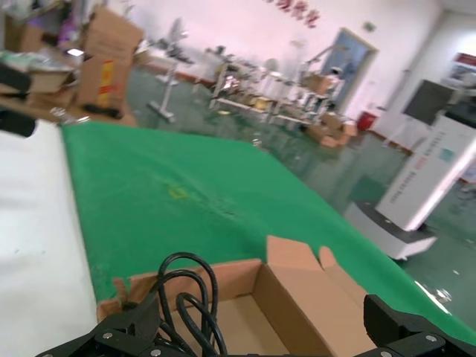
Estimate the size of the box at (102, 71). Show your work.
True size: about 44.3 cm
Opposite edges: (93, 103), (119, 16)
Size in pixels = sqrt((119 - 93)^2 + (103 - 16)^2) = 91 px
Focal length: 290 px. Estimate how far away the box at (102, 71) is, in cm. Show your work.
Depth = focal length * true size / size in pixels = 290 * 44.3 / 91 = 141.2 cm
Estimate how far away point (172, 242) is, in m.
0.431
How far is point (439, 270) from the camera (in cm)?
239.5
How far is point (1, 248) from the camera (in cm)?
32.7
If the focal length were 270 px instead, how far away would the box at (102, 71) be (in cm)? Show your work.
Depth = focal length * true size / size in pixels = 270 * 44.3 / 91 = 131.4 cm
